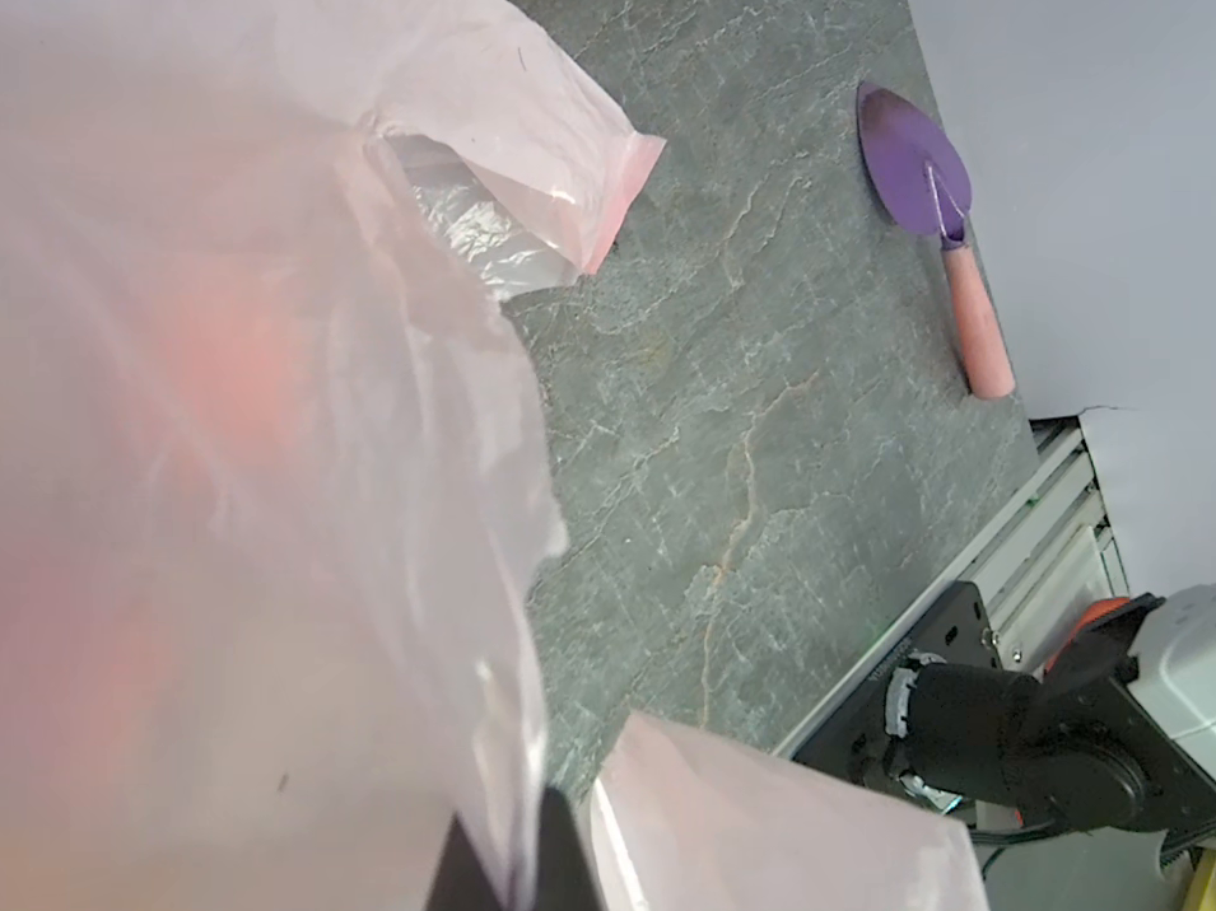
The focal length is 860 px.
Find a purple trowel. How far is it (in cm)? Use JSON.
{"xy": [905, 149], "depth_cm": 54.8}
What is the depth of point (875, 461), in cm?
50.3
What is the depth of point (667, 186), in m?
0.433
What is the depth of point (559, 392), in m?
0.373
